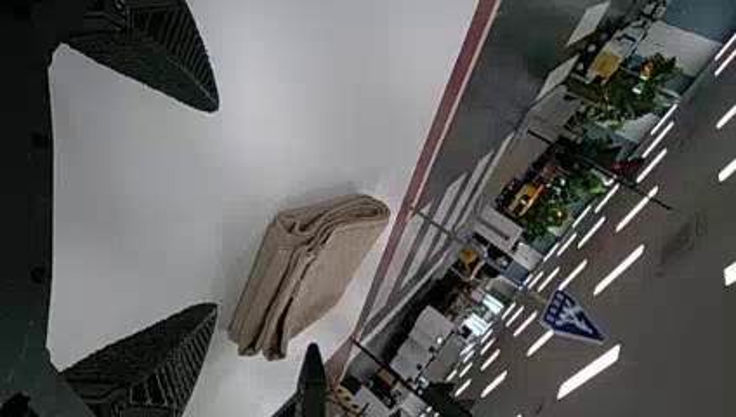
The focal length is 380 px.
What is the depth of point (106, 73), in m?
0.178
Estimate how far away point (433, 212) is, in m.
4.490
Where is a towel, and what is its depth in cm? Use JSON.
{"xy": [304, 268], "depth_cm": 38.4}
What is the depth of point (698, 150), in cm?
627.1
